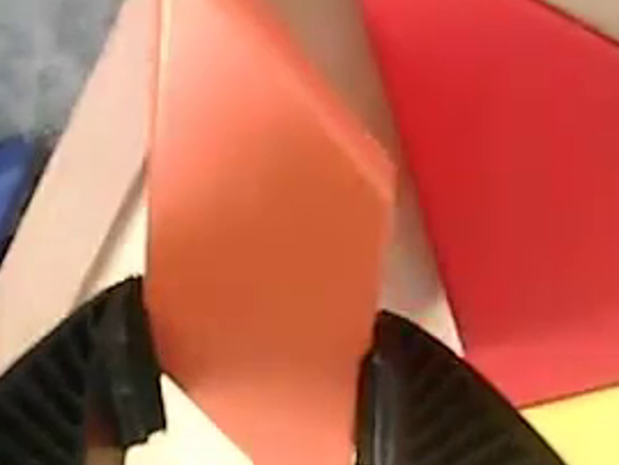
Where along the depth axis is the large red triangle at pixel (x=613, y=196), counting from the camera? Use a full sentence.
In camera coordinates, the large red triangle at pixel (x=613, y=196) has a depth of 5.0 inches.
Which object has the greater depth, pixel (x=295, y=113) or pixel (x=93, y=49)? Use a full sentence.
Between pixel (x=295, y=113) and pixel (x=93, y=49), the more distant from the lens is pixel (x=93, y=49).
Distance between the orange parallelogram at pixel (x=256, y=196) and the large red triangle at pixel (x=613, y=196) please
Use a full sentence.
A string stretched from the orange parallelogram at pixel (x=256, y=196) to the large red triangle at pixel (x=613, y=196) would measure 1.9 inches.
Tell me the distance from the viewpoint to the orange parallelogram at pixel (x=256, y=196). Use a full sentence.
The camera sees the orange parallelogram at pixel (x=256, y=196) at a depth of 4.2 inches.
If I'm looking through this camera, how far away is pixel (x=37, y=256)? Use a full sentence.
Seen from the camera, pixel (x=37, y=256) lies at a depth of 5.3 inches.
